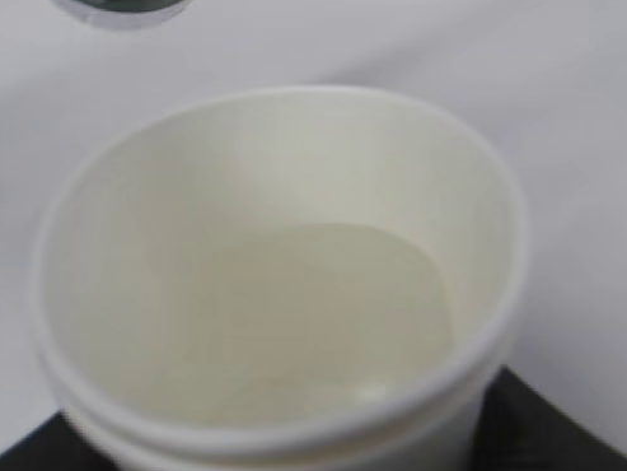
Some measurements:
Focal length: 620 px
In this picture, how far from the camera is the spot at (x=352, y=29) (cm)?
36.4 cm.
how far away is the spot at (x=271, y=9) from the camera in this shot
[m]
0.406 m.
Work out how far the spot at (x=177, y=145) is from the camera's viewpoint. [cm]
11.0 cm.
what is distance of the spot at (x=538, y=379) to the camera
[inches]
7.5 in.
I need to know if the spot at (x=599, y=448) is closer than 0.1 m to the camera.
Yep.
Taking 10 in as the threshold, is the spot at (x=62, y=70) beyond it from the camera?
Yep.
